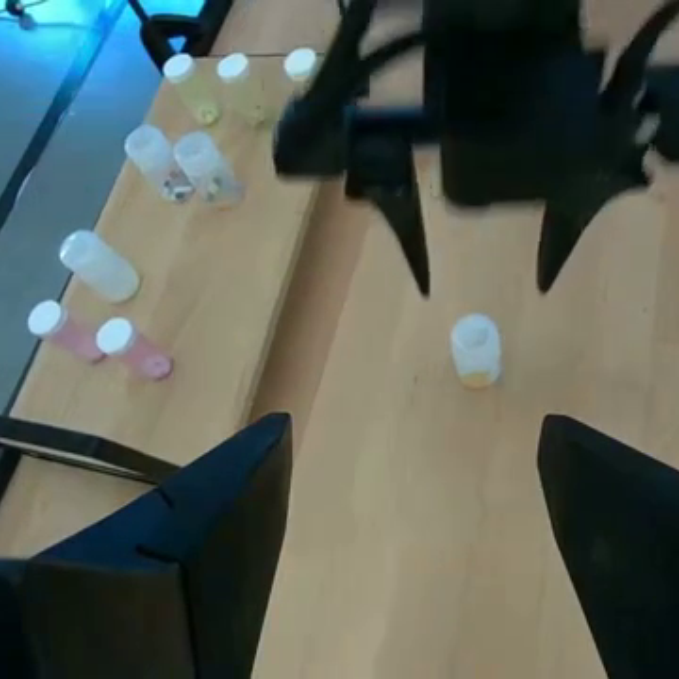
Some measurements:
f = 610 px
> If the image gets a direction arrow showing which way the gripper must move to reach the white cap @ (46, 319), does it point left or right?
left
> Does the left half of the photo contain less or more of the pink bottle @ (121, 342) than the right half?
more
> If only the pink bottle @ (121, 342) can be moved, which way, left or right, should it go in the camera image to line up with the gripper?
right
